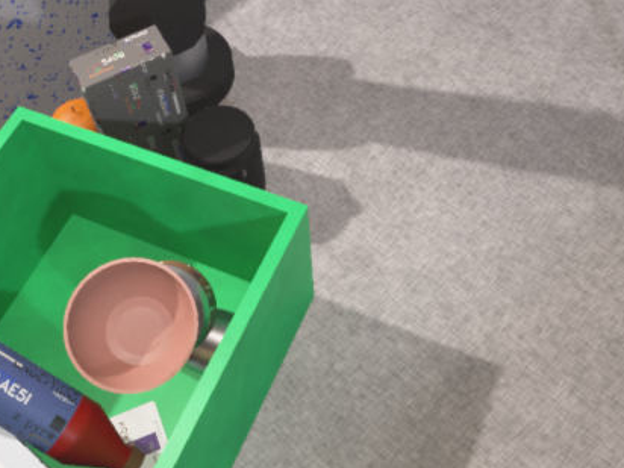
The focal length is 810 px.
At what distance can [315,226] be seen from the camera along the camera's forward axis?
86.6 cm

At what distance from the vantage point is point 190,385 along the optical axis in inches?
30.50

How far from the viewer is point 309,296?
0.802 metres

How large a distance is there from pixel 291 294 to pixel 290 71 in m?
0.356

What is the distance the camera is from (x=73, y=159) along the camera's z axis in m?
0.764

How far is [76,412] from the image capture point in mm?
676

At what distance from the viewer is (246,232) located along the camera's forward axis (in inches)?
29.06

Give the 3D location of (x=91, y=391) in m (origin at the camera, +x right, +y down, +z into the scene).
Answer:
(-0.215, 0.154, 0.774)

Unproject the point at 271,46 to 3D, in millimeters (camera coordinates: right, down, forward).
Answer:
(-51, -235, 1003)

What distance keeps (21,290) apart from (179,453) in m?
0.350

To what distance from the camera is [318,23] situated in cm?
102.0

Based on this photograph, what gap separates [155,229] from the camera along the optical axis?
82.0cm
